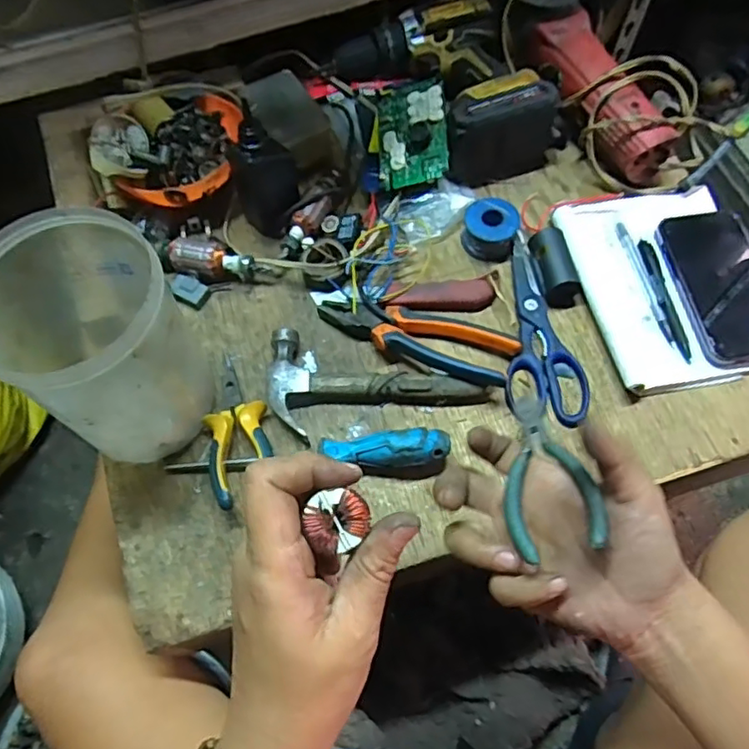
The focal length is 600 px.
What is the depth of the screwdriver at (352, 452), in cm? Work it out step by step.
Opposite edges: (167, 472), (451, 444)
True size across the line of sight ≈ 25.0 cm
Apparent size = sqrt((451 - 167)^2 + (472 - 444)^2) = 285 px
Depth = focal length * true size / apparent size = 600 * 25.0 / 285 = 52.6 cm
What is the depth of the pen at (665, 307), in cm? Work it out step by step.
Opposite edges: (640, 240), (685, 360)
True size across the line of sight ≈ 12.2 cm
Apparent size = sqrt((685 - 640)^2 + (360 - 240)^2) = 128 px
Depth = focal length * true size / apparent size = 600 * 12.2 / 128 = 57.2 cm
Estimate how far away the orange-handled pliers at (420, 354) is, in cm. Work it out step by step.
Opposite edges: (323, 302), (494, 388)
True size across the line of sight ≈ 17.9 cm
Apparent size = sqrt((494 - 323)^2 + (388 - 302)^2) = 191 px
Depth = focal length * true size / apparent size = 600 * 17.9 / 191 = 56.2 cm
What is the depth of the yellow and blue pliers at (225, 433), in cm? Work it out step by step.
Opposite edges: (225, 360), (230, 510)
True size across the line of sight ≈ 13.6 cm
Apparent size = sqrt((230 - 225)^2 + (510 - 360)^2) = 150 px
Depth = focal length * true size / apparent size = 600 * 13.6 / 150 = 54.4 cm
